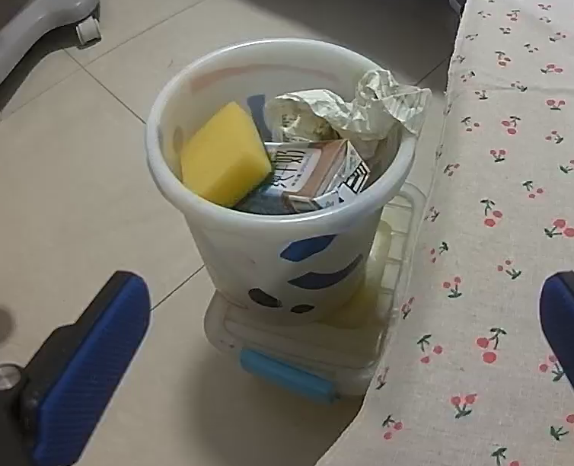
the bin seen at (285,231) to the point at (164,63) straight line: 74 centimetres
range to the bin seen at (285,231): 26 centimetres
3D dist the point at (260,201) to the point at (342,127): 7 centimetres
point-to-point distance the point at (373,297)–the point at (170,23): 84 centimetres
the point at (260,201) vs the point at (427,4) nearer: the point at (260,201)
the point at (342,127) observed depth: 29 centimetres
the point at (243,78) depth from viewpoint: 38 centimetres
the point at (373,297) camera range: 42 centimetres
